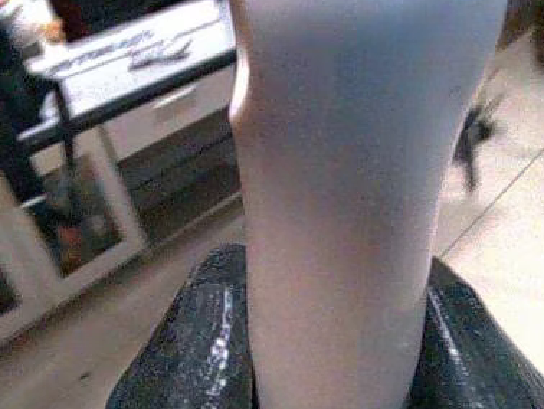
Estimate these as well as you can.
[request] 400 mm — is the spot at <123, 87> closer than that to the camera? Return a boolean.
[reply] False
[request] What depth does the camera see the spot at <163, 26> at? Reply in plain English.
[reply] The camera is 1207 mm from the spot at <163, 26>.
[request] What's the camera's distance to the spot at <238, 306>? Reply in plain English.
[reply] The spot at <238, 306> sits about 65 mm away.
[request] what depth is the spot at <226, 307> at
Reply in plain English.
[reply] Roughly 65 mm.
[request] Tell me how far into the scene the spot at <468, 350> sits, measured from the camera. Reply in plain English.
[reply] 61 mm or so.
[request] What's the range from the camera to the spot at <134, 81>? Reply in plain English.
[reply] I'd estimate 920 mm.
